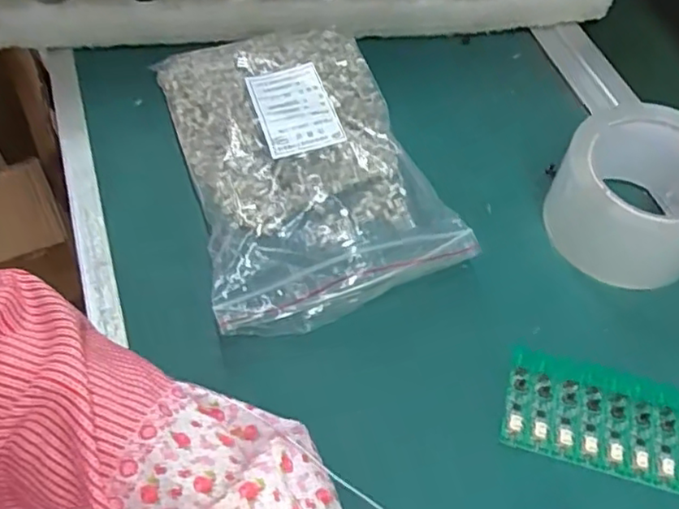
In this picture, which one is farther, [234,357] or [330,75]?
[330,75]

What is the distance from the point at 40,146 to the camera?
879 mm

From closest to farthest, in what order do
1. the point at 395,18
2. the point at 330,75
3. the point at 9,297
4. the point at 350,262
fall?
the point at 9,297
the point at 350,262
the point at 330,75
the point at 395,18

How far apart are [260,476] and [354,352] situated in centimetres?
13.3

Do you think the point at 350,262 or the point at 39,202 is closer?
the point at 350,262

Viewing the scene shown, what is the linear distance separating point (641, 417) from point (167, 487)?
0.260 metres

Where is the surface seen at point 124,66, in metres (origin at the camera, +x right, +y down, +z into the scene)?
(-0.169, -0.148, 0.509)

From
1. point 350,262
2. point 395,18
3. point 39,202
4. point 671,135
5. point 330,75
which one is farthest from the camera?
point 39,202

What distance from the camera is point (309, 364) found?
1.286 feet

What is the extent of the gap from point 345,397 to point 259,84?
8.84 inches

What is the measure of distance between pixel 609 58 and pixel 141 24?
1.389 ft

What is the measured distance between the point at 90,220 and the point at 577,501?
0.356 metres

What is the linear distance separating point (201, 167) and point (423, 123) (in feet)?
0.547

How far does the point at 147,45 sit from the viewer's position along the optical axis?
1.736ft

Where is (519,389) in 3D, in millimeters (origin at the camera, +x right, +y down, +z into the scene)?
(105, 78, 370)

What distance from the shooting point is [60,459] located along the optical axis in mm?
294

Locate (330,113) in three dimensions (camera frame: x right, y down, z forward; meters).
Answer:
(-0.006, -0.096, 0.435)

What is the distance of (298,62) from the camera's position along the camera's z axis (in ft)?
1.555

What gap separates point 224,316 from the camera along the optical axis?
365 millimetres

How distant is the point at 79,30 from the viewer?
520 millimetres

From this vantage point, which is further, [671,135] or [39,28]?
[39,28]

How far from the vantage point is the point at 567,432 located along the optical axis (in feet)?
1.154

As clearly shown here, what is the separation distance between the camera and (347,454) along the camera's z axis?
41.1 cm
